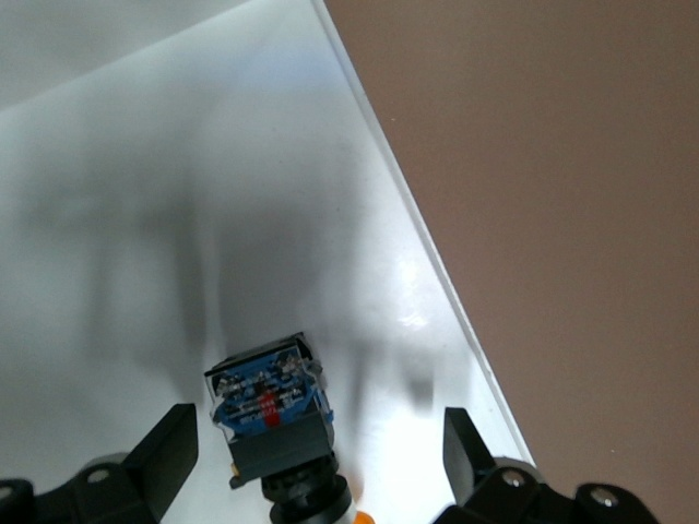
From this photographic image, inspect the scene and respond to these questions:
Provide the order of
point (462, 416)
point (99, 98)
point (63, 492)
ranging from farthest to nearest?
1. point (99, 98)
2. point (462, 416)
3. point (63, 492)

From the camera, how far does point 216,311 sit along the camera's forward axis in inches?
7.00

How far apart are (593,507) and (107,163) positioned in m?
0.20

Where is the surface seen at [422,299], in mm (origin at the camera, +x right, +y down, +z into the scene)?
(30, 15, 182)

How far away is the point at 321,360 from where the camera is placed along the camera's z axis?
0.18 metres

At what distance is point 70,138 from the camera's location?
0.17m

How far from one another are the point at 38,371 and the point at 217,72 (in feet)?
0.48

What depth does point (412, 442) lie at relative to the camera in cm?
18.3

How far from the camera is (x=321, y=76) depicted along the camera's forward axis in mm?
177

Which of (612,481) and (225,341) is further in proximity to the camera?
(612,481)

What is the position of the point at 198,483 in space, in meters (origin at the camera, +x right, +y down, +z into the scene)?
(-0.065, 0.093, 0.178)

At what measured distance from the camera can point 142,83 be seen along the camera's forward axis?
0.17 meters

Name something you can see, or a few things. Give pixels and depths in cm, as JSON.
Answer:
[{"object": "button", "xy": [274, 419], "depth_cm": 14.7}]

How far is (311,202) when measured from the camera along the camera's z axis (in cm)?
17.9

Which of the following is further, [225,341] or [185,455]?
[225,341]

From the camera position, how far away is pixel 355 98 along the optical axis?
0.584 feet

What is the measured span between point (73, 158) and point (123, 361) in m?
0.09

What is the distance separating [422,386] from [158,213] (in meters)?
0.13
